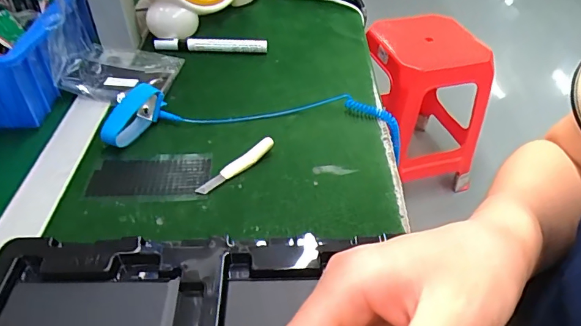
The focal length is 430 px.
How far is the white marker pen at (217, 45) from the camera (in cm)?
54.5
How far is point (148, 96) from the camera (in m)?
0.418
